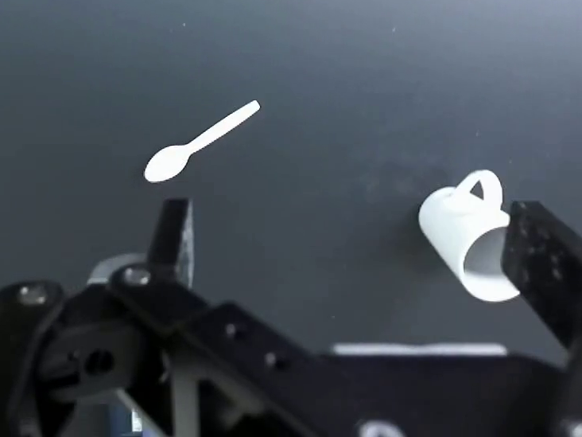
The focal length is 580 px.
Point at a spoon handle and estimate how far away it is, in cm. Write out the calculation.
Pixel: (251, 107)
Opposite edges: (188, 150), (259, 103)
Size in the image = √((259 − 188)² + (150 − 103)²) = 85 px
Real size ≈ 9.4 cm
Depth = focal length × real size / size in the image = 580 × 9.4 / 85 = 64.1 cm
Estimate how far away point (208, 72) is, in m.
0.626
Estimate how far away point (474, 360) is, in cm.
9.6
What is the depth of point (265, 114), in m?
0.644
